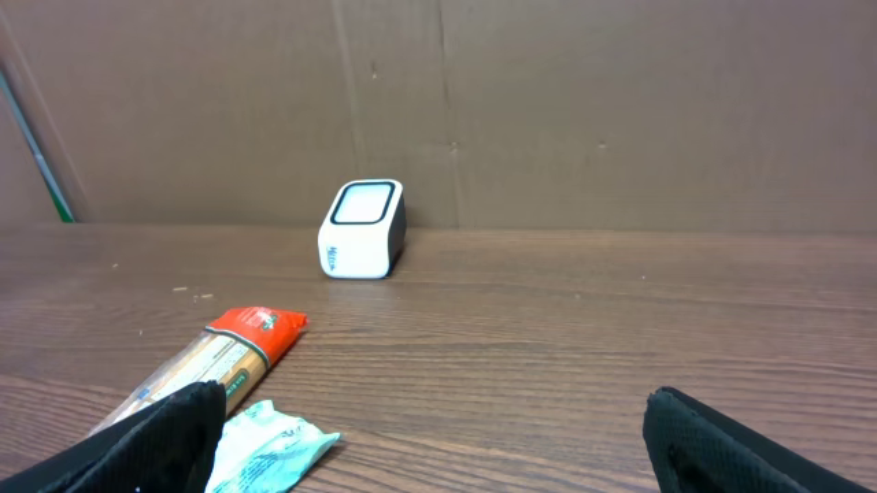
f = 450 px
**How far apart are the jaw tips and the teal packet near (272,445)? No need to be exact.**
244mm.

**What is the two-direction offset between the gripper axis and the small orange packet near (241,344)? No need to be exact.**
Left by 171mm, down by 170mm.

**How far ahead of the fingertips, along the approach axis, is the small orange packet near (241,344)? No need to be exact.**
244mm.

